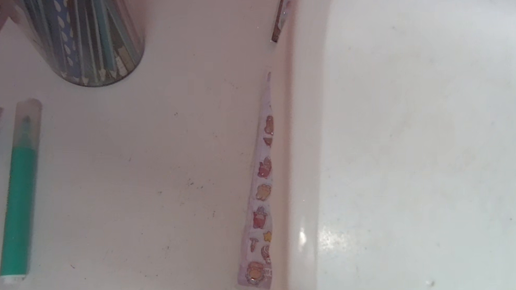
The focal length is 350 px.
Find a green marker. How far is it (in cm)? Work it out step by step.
Location: (14, 268)
Edges: (13, 283), (28, 99)
Span in pixels = sqrt((28 - 13)^2 + (283 - 99)^2) = 185 px
Physical span: about 14.2 cm
Distance from the camera = focal length * physical span / span in pixels = 350 * 14.2 / 185 = 26.9 cm
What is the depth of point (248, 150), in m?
0.32
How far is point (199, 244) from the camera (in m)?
0.30
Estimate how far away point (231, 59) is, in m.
0.34
